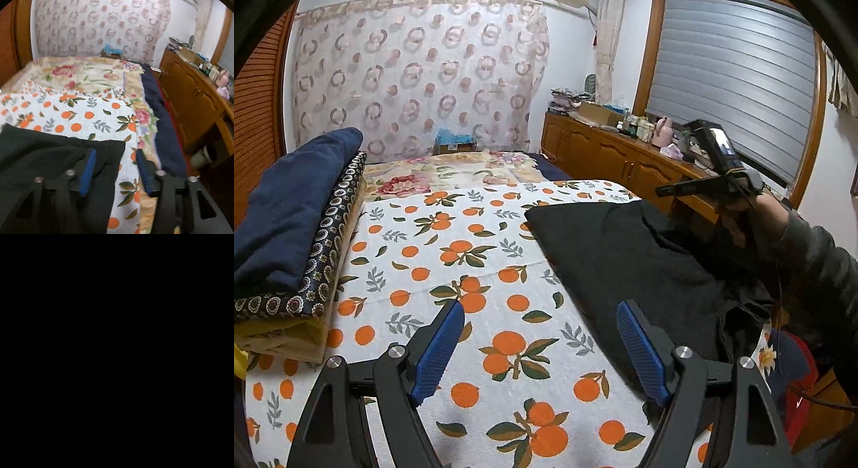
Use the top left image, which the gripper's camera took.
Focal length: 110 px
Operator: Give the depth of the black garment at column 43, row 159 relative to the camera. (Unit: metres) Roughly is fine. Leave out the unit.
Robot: 0.14
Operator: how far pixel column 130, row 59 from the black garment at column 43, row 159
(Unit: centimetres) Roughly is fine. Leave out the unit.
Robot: 185
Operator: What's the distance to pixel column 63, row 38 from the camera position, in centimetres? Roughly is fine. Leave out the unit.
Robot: 135
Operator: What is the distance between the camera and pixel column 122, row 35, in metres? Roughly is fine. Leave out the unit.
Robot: 1.39
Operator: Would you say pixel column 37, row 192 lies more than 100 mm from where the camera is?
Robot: No.
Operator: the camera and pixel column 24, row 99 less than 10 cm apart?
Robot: No.
